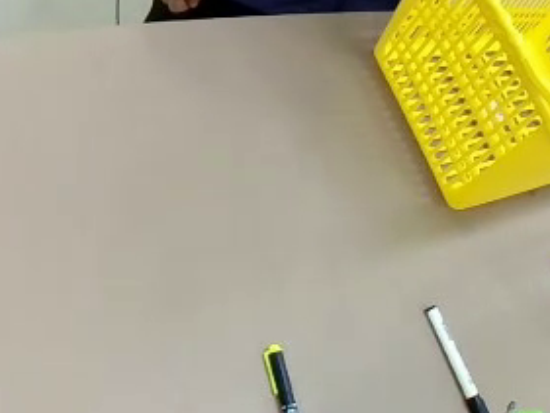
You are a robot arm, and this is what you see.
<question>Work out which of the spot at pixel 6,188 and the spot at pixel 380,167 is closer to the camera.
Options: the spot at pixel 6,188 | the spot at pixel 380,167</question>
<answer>the spot at pixel 6,188</answer>
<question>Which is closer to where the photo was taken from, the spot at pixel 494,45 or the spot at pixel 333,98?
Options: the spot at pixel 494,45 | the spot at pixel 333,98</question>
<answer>the spot at pixel 494,45</answer>
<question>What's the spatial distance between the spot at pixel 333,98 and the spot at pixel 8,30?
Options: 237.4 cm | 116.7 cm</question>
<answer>116.7 cm</answer>
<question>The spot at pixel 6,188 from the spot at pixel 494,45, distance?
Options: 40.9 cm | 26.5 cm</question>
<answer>40.9 cm</answer>
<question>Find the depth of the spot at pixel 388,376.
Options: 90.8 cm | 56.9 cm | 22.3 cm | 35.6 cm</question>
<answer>56.9 cm</answer>
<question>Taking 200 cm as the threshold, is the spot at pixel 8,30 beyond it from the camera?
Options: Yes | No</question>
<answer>No</answer>
